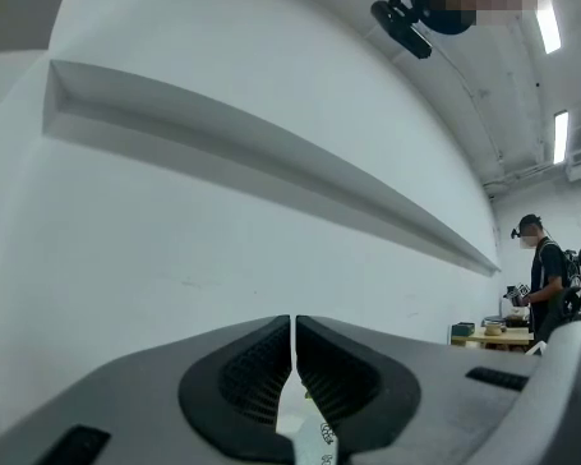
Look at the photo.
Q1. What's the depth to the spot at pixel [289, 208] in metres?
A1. around 0.640 m

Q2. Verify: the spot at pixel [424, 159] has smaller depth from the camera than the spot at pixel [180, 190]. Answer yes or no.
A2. no

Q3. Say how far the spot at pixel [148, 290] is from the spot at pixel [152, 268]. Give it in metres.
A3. around 0.054 m

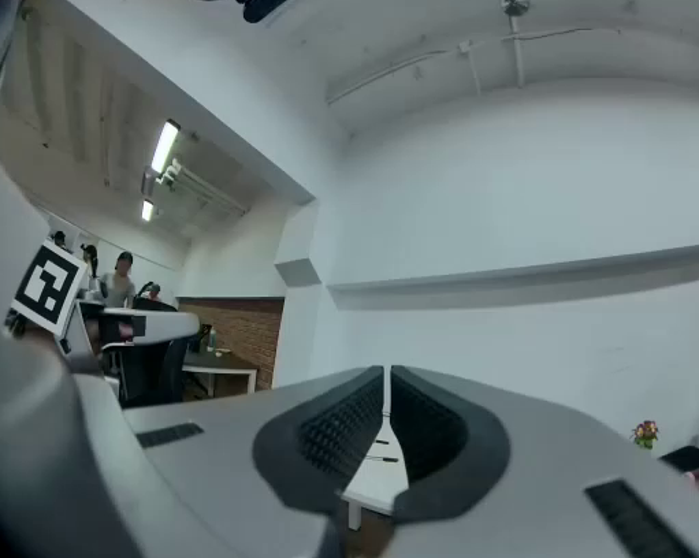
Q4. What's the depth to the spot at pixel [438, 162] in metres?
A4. around 1.211 m

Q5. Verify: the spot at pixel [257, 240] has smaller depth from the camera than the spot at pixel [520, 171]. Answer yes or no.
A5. no

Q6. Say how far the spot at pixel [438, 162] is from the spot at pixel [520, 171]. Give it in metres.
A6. around 0.557 m

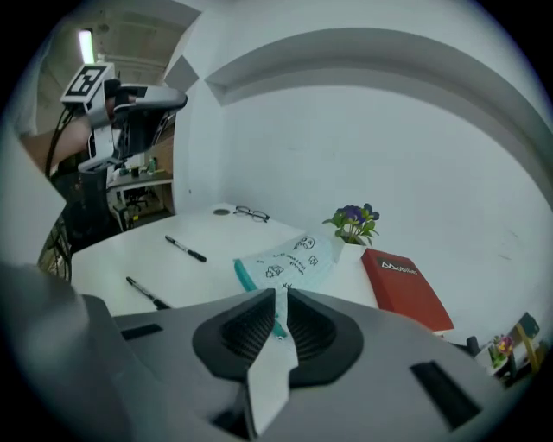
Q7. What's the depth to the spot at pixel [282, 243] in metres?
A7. around 0.356 m

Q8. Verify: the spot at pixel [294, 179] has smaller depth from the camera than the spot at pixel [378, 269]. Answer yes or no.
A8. no

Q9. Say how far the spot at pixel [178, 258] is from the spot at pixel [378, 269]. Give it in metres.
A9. around 0.443 m

